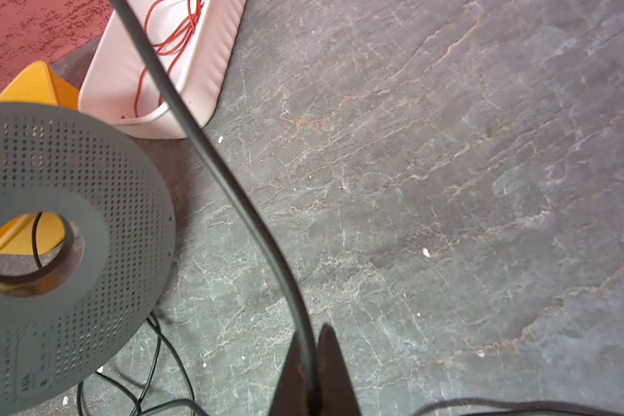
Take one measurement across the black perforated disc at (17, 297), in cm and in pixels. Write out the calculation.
Physical size ≈ 19.3 cm
Edges: (17, 103), (17, 411)
Apparent size = 411 - 103 = 308 px
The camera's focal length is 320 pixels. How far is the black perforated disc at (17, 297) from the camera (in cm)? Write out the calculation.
Depth = focal length × physical size / apparent size = 320 × 19.3 / 308 = 20.1 cm
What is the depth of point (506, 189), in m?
0.226
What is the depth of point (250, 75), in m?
0.366
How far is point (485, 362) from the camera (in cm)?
19.9
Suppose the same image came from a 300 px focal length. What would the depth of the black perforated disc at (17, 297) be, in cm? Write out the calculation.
Depth = focal length × physical size / apparent size = 300 × 19.3 / 308 = 18.8 cm
